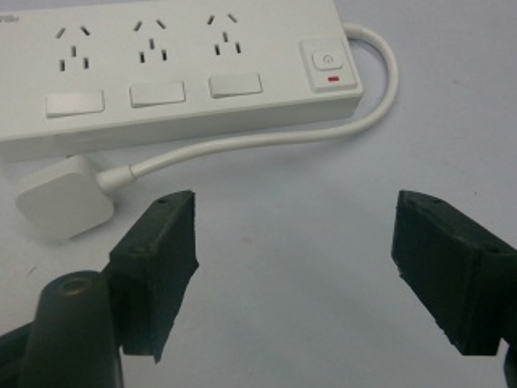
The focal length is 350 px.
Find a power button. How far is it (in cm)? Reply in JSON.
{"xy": [328, 60], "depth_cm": 20.9}
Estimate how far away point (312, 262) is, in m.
0.197
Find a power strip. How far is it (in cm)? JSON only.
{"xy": [117, 76], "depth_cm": 19.7}
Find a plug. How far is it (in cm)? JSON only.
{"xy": [65, 202], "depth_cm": 16.9}
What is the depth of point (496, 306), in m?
0.069
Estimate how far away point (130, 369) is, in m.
0.172
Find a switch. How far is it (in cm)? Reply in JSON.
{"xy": [67, 104], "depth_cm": 18.8}
